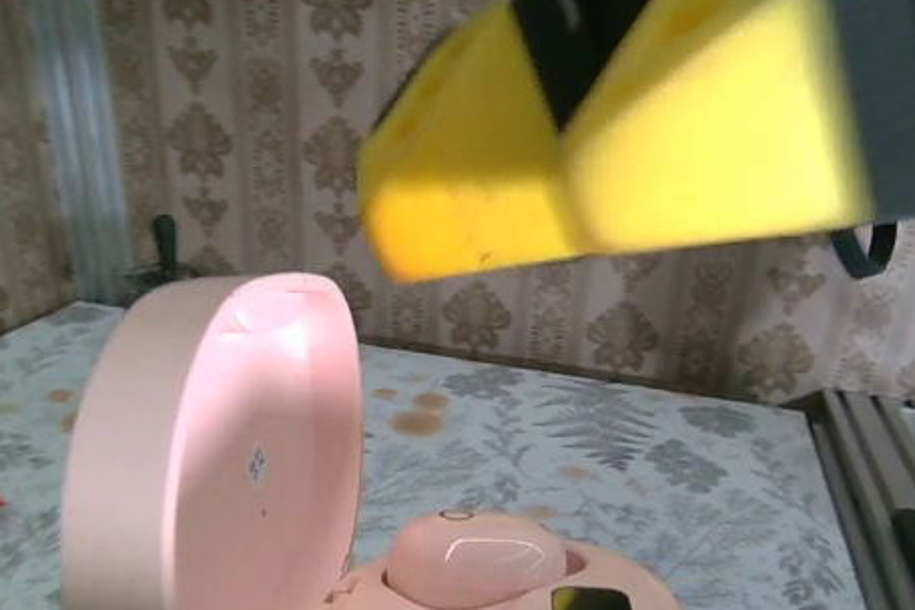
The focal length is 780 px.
Which way, left or right in the image, would the pink earbud at 452,560 be shoved if the lid were pushed straight into it? right
If the lid were knocked directly away from the pink earbud at 452,560, would it slide toward the right or left edge of the picture? left
